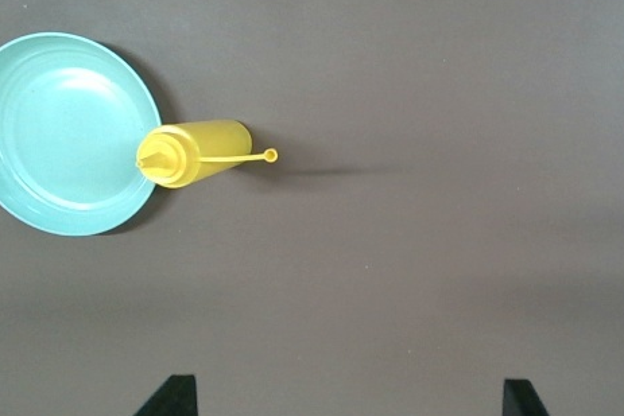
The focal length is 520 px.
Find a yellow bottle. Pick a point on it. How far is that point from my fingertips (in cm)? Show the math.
Where the fingertips would meet: at (354, 390), depth ≈ 16.4 cm
Yellow bottle: at (200, 154), depth ≈ 39.7 cm
Forward = object depth − fingertip depth = 39.7 − 16.4 = 23.3 cm
Right of the fingertips ≈ -13.3 cm
Down from the fingertips ≈ -9.5 cm
Straight-line distance = √(forward² + right² + down²) = √(23.3² + (-13.3)² + (-9.5)²) = 28.5 cm
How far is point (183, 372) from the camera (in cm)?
57.9
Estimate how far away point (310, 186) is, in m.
0.534
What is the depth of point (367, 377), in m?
0.574
